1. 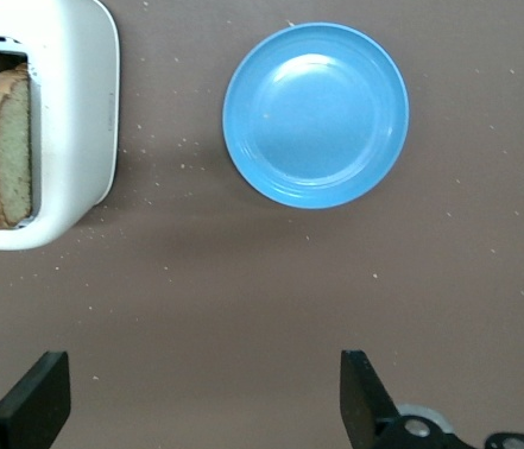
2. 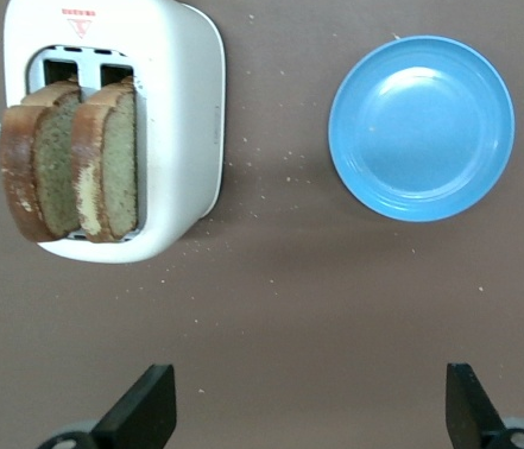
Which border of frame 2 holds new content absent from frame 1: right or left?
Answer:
left
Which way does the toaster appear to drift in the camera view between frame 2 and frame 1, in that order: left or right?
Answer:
left
